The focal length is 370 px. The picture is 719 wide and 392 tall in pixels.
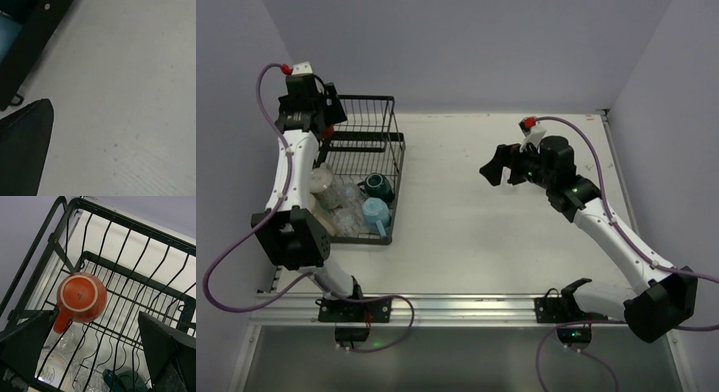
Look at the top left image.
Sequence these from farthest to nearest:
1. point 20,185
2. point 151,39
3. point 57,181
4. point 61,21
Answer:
point 61,21 → point 57,181 → point 151,39 → point 20,185

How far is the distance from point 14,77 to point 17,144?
37.4 centimetres

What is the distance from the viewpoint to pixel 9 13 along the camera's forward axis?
1.519 feet

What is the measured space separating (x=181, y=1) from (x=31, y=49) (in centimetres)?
19.6

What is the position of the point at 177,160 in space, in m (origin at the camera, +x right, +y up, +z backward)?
(0.085, -0.066, -0.394)

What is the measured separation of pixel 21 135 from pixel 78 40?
382 millimetres

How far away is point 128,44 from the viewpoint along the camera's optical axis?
1.483 feet

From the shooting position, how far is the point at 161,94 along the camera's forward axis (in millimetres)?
417

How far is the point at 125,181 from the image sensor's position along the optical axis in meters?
0.424

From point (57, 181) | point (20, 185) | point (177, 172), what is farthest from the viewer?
point (57, 181)

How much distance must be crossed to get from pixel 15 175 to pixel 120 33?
36.0 centimetres

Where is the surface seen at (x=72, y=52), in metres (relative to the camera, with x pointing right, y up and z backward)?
(-0.032, 0.061, -0.497)

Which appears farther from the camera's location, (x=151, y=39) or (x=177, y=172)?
(x=151, y=39)

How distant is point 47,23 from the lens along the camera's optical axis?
476mm

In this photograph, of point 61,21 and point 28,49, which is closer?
point 28,49

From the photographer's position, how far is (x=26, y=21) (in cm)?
47.3

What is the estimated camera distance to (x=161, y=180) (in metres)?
0.401

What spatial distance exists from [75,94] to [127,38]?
98 mm

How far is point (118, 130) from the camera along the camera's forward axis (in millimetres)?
440

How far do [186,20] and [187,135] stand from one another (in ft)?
0.431

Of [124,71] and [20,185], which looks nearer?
[20,185]

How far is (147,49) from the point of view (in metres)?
0.436

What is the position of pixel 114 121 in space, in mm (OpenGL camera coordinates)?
(20, -28, -445)
